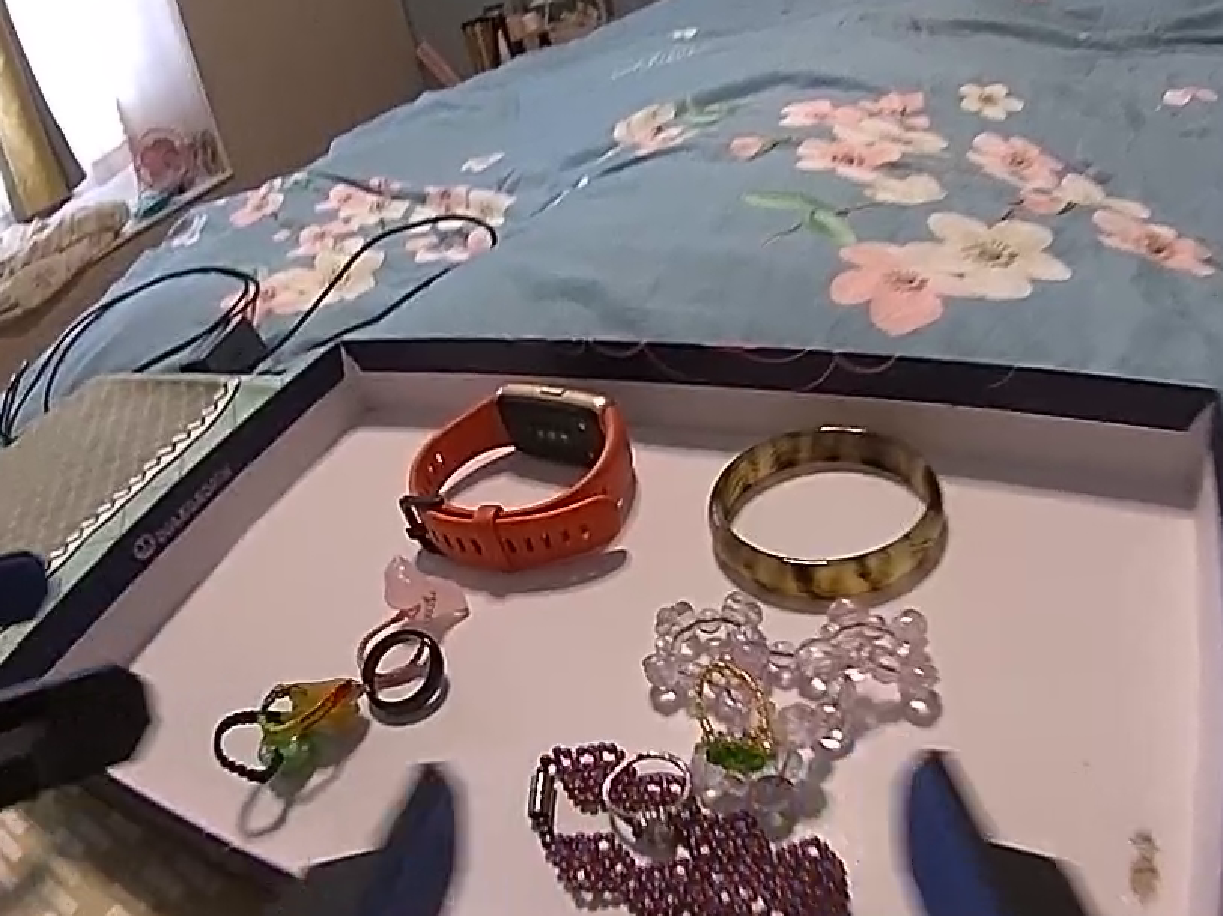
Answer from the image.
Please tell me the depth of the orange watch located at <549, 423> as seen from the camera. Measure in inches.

10.9 in

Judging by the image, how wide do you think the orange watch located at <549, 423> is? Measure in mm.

67 mm

